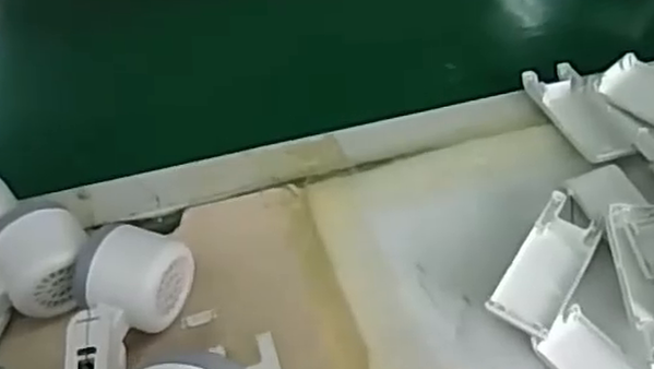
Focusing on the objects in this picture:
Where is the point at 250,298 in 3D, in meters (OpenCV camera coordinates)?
(-0.049, 0.073, 0.474)

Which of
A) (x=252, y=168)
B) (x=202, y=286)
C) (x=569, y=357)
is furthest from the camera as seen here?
(x=252, y=168)

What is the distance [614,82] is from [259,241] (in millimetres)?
279

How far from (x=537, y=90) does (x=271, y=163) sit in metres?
0.205

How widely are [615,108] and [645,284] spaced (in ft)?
0.470

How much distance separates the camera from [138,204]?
52.3 cm

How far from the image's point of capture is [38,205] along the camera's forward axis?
1.572 ft

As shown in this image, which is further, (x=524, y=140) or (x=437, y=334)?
(x=524, y=140)

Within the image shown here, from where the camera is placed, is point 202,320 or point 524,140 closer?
point 202,320

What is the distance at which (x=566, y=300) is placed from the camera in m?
0.449

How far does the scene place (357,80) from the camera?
70.7 cm

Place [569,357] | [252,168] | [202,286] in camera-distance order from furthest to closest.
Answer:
[252,168], [202,286], [569,357]

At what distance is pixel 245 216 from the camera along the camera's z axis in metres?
0.511

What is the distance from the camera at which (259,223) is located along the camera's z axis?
507 millimetres

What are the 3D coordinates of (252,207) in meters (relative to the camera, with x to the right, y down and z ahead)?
(-0.052, 0.016, 0.515)

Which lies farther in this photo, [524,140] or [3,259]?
[524,140]

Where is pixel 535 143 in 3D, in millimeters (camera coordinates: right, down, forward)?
(147, -29, 529)

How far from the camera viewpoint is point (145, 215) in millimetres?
517

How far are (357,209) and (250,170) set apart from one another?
89 mm

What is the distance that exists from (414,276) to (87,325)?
0.658ft

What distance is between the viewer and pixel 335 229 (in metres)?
0.497

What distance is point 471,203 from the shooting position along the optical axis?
50.1cm

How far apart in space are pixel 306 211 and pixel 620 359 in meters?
0.214
